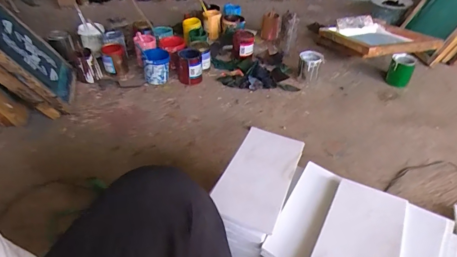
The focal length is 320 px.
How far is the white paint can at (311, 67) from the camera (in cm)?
152.4
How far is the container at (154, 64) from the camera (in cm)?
150.0
